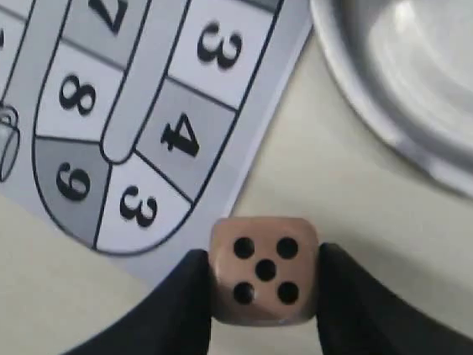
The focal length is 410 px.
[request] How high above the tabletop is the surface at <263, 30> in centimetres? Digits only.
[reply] 0.0
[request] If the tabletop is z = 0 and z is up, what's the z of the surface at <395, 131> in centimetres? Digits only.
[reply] 4.2
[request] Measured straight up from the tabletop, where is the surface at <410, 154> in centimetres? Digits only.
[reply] 4.3
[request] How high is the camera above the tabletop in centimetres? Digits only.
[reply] 19.5
